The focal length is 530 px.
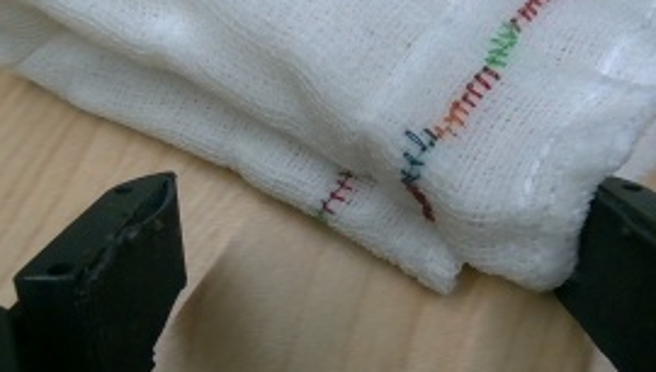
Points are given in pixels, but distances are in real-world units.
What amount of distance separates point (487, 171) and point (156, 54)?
0.239ft

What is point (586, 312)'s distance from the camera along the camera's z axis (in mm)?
86

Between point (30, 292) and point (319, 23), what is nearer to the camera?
point (30, 292)

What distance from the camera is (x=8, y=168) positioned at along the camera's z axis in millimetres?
123

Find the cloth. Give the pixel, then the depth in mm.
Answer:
(329, 37), 104 mm

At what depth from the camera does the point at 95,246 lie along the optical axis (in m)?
0.069

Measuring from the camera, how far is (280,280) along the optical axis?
0.106 metres

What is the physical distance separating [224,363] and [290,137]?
0.158ft

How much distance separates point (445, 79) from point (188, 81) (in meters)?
0.057

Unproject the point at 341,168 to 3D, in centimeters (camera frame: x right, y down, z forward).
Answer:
(0.3, -0.3, 11.1)

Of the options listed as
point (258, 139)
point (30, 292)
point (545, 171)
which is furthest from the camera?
point (258, 139)

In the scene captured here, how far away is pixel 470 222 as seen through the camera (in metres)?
0.093

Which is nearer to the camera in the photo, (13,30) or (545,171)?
(545,171)

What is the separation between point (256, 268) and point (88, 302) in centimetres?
4.7

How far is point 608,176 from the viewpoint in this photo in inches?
3.23

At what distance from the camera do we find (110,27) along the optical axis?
11.6 centimetres

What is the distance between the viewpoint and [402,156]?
0.315ft

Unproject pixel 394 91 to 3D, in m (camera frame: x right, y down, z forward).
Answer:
(0.012, -0.017, 0.099)
